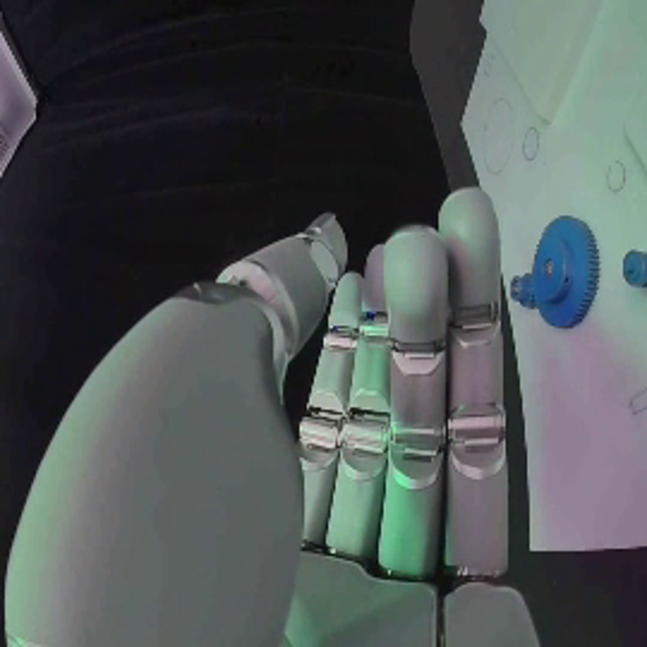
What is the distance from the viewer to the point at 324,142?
2.880 feet

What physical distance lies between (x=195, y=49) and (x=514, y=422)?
4.496 ft

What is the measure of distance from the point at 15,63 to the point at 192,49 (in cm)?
116.6

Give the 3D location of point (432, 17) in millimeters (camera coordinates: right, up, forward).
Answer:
(188, 389, 435)

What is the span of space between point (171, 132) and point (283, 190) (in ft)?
1.501

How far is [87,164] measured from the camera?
0.921 meters

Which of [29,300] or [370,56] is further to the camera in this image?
[370,56]

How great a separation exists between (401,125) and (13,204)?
144.6cm

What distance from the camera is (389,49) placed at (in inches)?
39.45

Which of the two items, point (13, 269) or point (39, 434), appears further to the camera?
point (13, 269)

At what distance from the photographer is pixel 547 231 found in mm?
207

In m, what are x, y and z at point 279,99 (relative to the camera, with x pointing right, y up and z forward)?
(-0.120, 0.568, 0.942)

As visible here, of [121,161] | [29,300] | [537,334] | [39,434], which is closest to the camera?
[537,334]

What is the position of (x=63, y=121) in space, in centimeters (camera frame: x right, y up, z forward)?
(-109.1, 75.7, 103.5)

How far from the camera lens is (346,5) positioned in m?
0.967

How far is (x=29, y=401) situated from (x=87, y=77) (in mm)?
1217

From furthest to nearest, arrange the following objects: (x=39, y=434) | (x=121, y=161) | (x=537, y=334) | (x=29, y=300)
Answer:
(x=121, y=161) → (x=29, y=300) → (x=39, y=434) → (x=537, y=334)

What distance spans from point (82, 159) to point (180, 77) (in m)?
0.438

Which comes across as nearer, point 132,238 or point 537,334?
point 537,334

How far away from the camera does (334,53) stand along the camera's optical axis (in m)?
1.005

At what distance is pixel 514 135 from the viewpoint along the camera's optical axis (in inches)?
10.36

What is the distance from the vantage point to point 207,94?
977mm

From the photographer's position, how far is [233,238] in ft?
2.551
